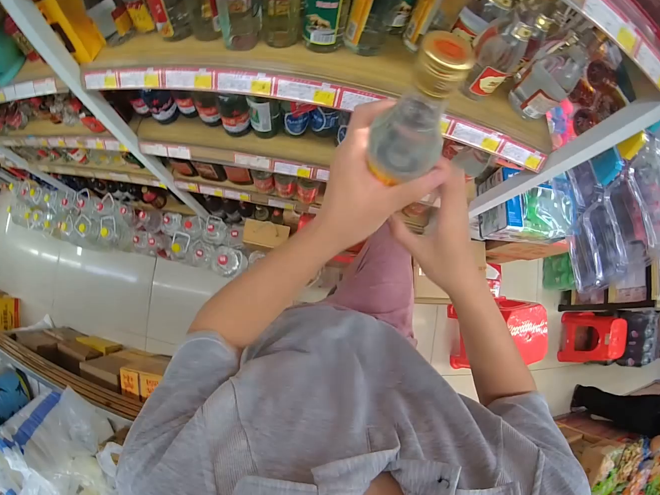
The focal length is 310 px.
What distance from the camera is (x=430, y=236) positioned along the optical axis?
13.20 inches

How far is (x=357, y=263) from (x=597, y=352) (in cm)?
195.0

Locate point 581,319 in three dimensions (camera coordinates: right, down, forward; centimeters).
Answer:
(185.0, 54.0, 165.9)

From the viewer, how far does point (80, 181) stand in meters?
1.194

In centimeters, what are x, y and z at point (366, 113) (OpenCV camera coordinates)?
(3.2, -11.7, 25.1)

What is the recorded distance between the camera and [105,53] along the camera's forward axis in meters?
0.365

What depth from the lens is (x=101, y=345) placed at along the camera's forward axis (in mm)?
1248

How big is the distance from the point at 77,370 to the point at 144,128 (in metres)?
1.065

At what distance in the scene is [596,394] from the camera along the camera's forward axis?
5.794ft

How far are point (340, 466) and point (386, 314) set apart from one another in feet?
1.725

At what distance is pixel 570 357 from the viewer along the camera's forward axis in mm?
1628

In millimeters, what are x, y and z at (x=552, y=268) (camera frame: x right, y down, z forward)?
(1522, 151, 1706)

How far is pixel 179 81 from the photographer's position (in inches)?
15.43

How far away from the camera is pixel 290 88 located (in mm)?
404

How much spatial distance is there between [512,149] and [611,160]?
19.3 cm

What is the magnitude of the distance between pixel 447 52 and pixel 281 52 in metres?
0.355

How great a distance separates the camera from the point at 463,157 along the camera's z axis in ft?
2.013
